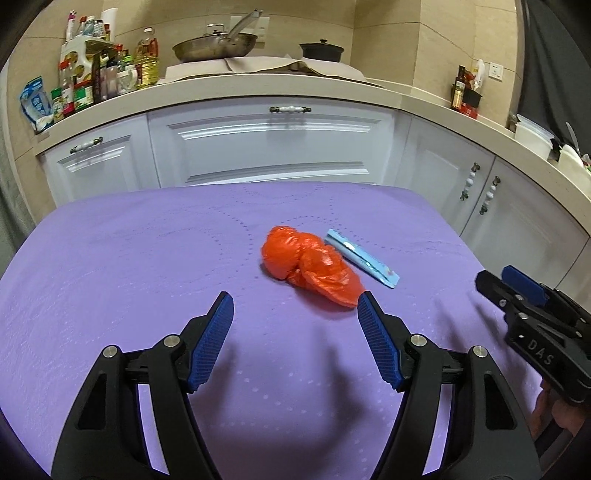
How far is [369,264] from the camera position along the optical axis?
0.212 metres

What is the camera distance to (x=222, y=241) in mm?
239

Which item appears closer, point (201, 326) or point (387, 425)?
point (201, 326)

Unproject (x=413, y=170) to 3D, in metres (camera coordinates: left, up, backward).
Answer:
(-0.408, 0.240, -0.697)

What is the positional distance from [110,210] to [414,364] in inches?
15.97

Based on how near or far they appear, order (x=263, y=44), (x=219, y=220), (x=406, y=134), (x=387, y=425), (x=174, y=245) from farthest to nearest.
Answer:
(x=263, y=44)
(x=406, y=134)
(x=219, y=220)
(x=174, y=245)
(x=387, y=425)

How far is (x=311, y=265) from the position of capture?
0.562 ft

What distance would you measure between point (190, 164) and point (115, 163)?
229 mm

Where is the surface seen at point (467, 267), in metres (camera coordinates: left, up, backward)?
(-0.217, -0.037, -0.230)

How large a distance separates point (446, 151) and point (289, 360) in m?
0.696

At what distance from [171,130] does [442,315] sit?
66.8 cm

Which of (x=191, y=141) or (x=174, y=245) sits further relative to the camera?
(x=191, y=141)

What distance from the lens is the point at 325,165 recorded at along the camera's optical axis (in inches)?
28.90

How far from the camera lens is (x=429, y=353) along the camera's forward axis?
6.5cm

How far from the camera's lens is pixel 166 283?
0.188 meters

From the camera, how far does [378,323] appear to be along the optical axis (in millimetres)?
88

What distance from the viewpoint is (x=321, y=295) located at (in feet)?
0.638
